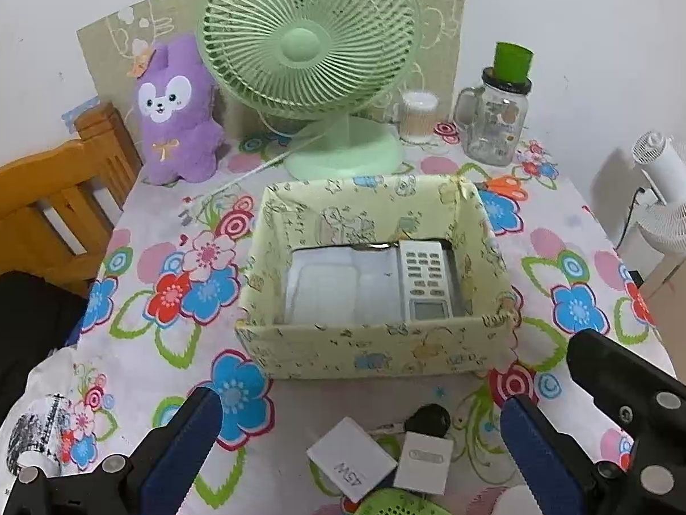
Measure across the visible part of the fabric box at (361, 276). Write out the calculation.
Real size ≈ 19.4 cm
Edges: (247, 280), (506, 271)
Size in pixels = √((506 − 247)² + (280 − 271)²) = 259 px
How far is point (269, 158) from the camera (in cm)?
49.0
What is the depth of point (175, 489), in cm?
7.2
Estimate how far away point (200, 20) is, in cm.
23.1
